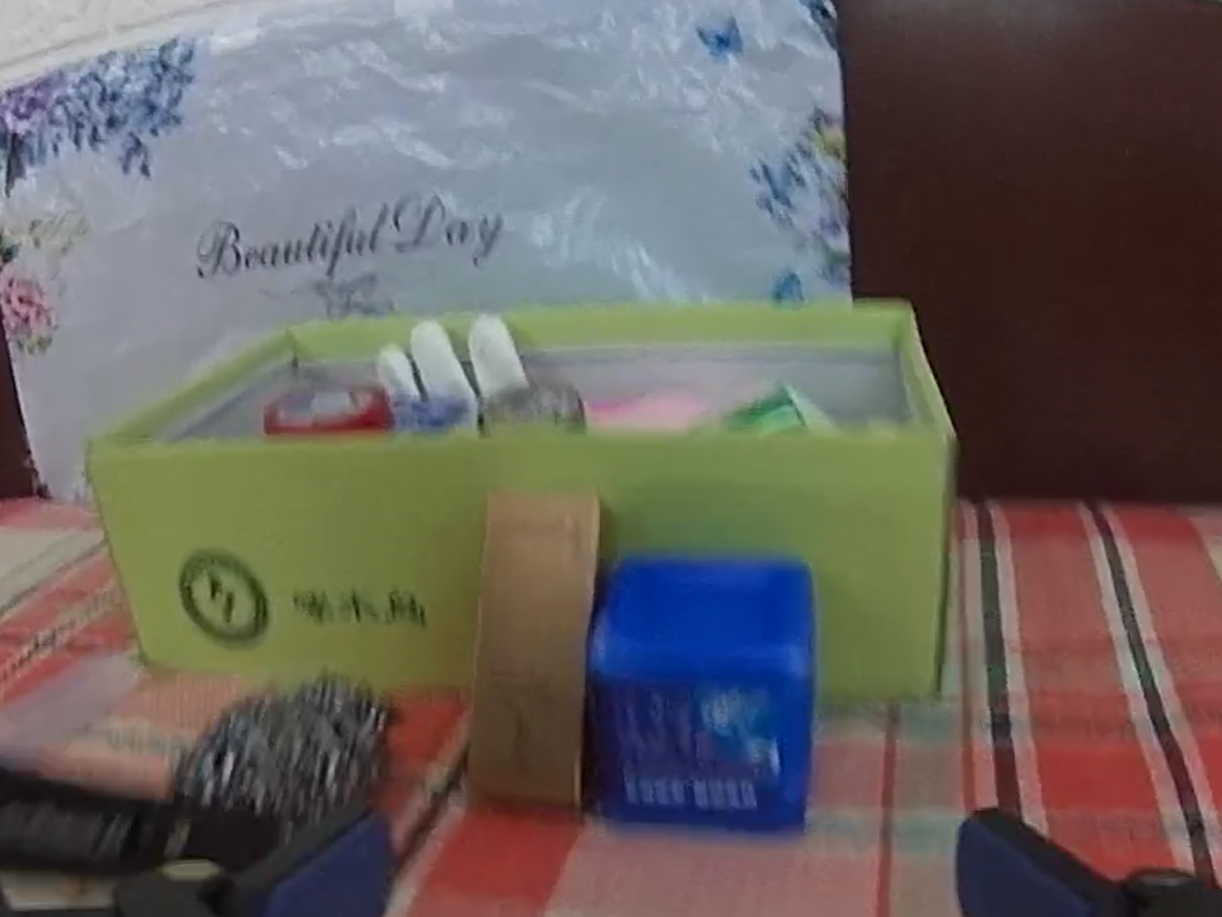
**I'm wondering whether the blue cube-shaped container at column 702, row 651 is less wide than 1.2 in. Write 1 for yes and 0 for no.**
0

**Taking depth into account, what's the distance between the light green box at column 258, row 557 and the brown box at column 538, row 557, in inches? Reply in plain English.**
About 4.3 in.

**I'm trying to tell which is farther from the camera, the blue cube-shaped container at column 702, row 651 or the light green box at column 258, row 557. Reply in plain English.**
My answer is the light green box.

